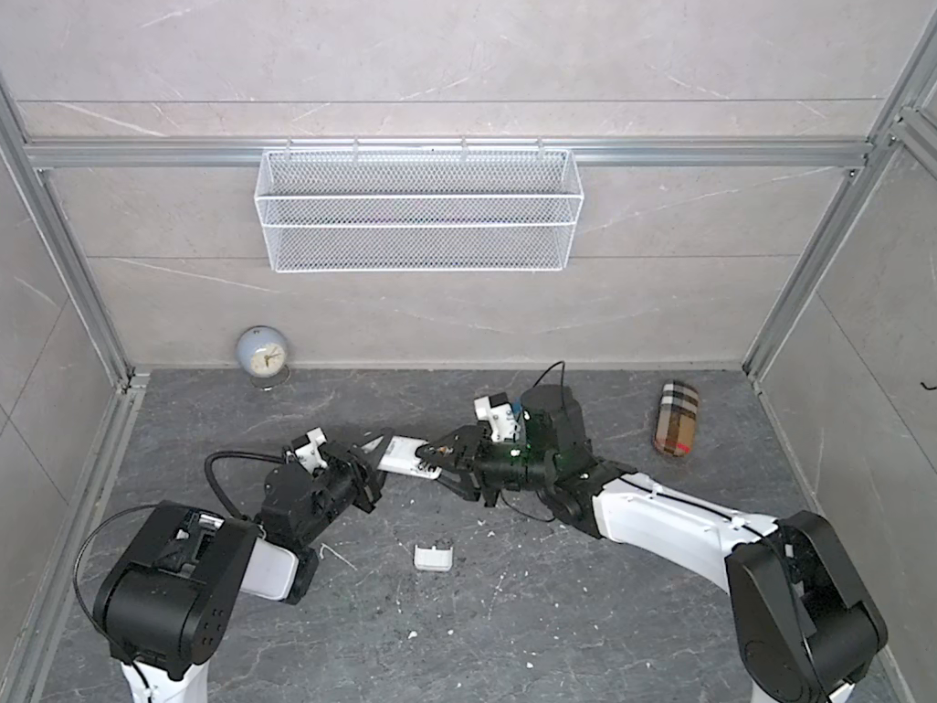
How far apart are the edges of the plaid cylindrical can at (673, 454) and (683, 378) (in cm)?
15.3
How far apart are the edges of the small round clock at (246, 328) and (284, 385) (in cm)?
12.0
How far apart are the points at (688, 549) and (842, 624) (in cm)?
12.3
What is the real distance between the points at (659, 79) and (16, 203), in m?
0.908
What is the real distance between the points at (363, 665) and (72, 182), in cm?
81.0
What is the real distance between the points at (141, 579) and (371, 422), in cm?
63.8
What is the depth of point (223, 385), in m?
1.213
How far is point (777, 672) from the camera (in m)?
0.511
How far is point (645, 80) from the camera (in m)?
0.874
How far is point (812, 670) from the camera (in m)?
0.490
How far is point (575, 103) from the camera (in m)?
0.895
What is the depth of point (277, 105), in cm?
89.8
